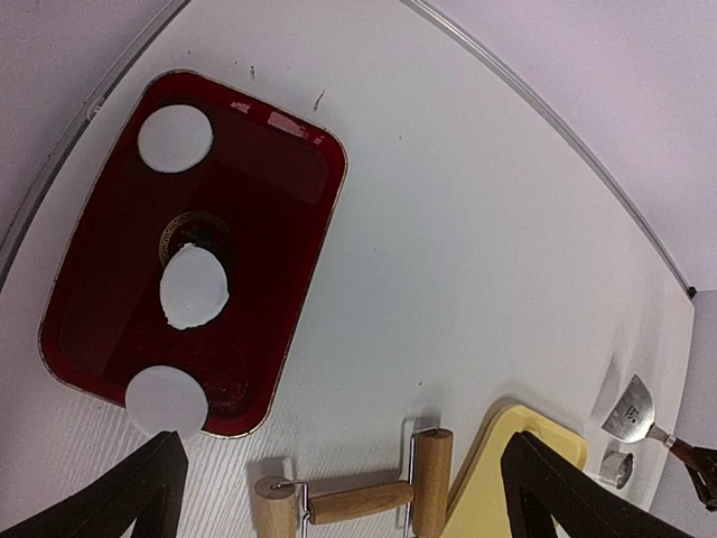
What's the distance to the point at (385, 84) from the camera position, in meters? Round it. I'd estimate 0.34m.
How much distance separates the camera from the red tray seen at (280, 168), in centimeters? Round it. Roughly 29cm from the viewpoint.
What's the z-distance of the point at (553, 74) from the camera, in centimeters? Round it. Its depth is about 42cm.
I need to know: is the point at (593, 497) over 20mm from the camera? yes
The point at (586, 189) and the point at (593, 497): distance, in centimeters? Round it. It comes to 52cm.
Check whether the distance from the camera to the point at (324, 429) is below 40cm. yes
